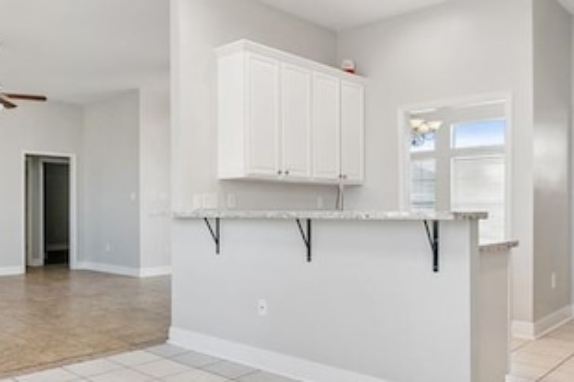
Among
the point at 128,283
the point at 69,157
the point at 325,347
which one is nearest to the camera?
the point at 325,347

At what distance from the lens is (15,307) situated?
5.41m

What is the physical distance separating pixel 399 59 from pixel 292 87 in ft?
4.39

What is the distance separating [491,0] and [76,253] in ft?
24.6

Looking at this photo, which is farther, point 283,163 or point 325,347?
point 283,163

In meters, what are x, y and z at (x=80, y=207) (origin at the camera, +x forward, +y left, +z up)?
(9.19, 3.80, -0.31)

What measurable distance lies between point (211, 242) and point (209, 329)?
0.66m

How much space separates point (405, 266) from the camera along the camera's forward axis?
118 inches

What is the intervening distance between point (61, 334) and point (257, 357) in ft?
6.04

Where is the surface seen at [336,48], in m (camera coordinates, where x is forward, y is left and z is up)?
(5.89, -0.49, 1.52)

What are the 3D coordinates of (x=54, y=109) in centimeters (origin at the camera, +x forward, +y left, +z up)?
(883, 410, 142)

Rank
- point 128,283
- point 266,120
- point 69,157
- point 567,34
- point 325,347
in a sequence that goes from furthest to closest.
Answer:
point 69,157 → point 128,283 → point 567,34 → point 266,120 → point 325,347

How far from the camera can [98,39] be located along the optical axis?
19.0 ft

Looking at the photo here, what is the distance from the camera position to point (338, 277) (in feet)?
10.7

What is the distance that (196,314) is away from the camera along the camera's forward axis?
13.1ft

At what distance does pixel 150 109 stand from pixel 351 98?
413 cm

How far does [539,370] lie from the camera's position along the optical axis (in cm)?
382

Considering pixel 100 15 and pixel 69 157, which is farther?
pixel 69 157

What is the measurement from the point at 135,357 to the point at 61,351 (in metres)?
0.59

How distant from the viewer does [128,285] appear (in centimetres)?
724

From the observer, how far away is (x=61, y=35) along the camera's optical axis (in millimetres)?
5595

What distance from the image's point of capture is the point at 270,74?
177 inches
